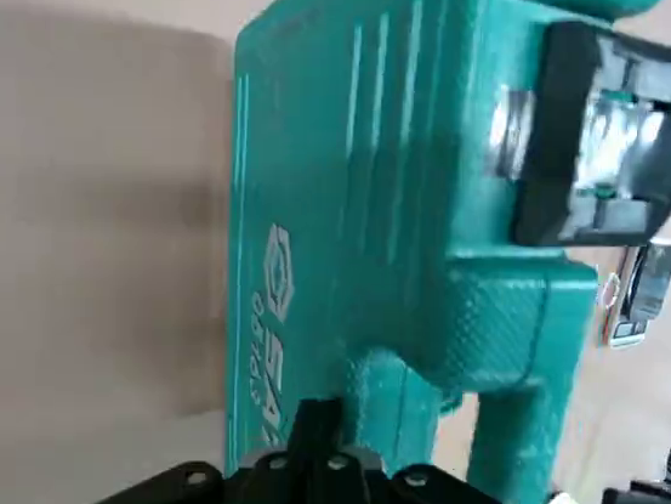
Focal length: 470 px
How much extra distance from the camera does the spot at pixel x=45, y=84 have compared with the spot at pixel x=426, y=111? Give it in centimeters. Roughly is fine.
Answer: about 16 cm
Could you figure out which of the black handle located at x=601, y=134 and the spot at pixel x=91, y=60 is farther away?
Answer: the spot at pixel x=91, y=60
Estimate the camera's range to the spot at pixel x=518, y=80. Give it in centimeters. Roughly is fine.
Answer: about 10 cm
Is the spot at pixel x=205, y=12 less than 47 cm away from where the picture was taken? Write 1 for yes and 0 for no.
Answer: 1
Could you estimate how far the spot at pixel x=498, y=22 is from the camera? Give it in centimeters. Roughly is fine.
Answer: about 10 cm
